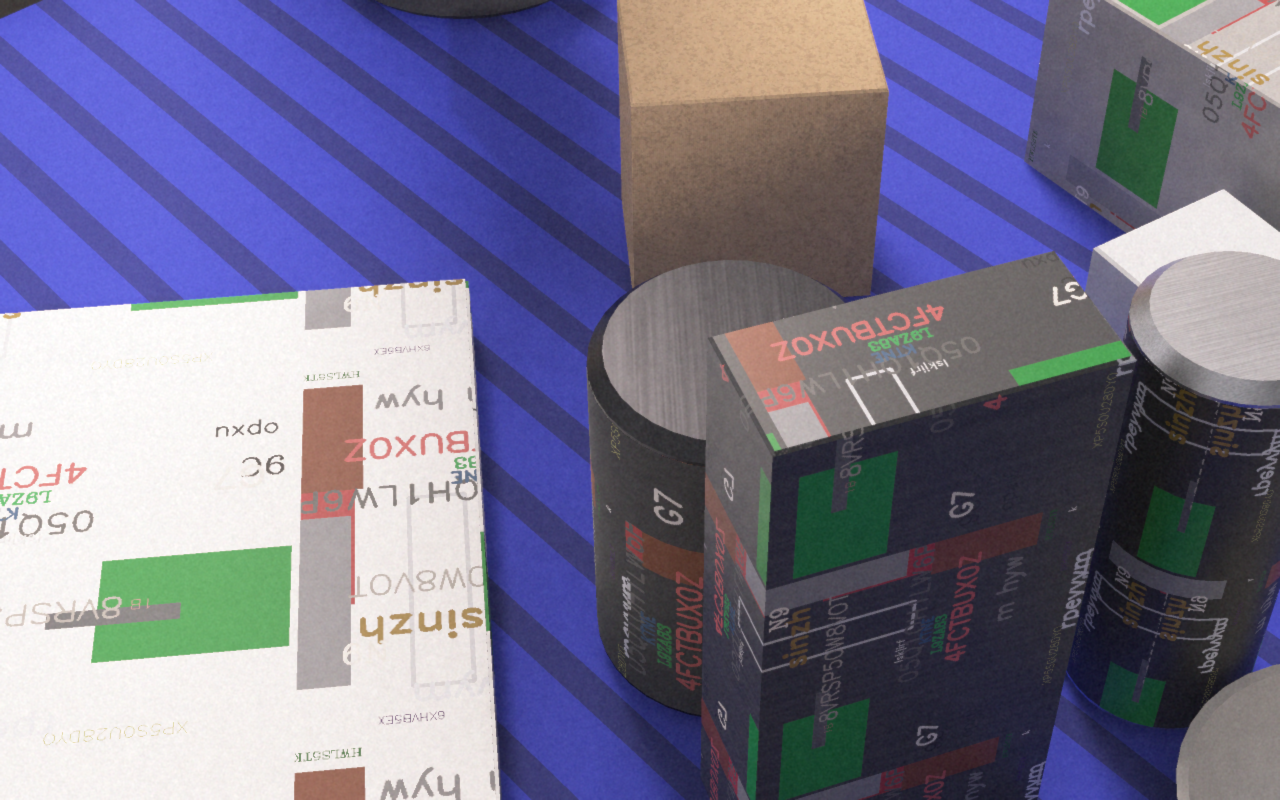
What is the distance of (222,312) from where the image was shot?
649 millimetres

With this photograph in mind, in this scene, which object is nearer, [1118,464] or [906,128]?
[1118,464]

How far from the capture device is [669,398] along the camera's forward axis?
49.5cm

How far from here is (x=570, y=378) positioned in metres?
0.657

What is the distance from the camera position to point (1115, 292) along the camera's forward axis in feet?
2.028

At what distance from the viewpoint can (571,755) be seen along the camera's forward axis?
0.554 m

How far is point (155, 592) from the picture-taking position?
0.568m

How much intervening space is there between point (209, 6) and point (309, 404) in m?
0.256

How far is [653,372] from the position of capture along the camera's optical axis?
501 millimetres

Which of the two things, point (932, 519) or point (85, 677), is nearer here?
point (932, 519)

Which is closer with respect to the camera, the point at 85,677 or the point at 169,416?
the point at 85,677

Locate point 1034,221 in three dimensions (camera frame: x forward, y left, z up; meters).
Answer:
(0.709, -0.138, 0.062)

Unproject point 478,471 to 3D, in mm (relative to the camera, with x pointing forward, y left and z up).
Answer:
(600, 48, -21)

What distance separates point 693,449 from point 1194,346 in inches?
4.70

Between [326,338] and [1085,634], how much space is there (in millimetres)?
251

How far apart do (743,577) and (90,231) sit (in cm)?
35.2

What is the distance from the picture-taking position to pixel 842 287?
67.8 cm
